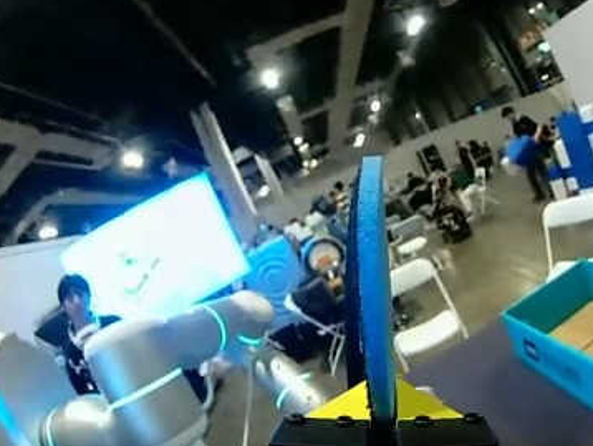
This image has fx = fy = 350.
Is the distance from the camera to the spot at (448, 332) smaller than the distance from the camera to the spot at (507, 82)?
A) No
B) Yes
B
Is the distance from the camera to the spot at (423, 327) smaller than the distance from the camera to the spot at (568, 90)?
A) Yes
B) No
A
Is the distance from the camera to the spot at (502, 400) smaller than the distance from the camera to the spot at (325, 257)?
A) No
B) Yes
B
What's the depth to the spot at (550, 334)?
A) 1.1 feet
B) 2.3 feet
B
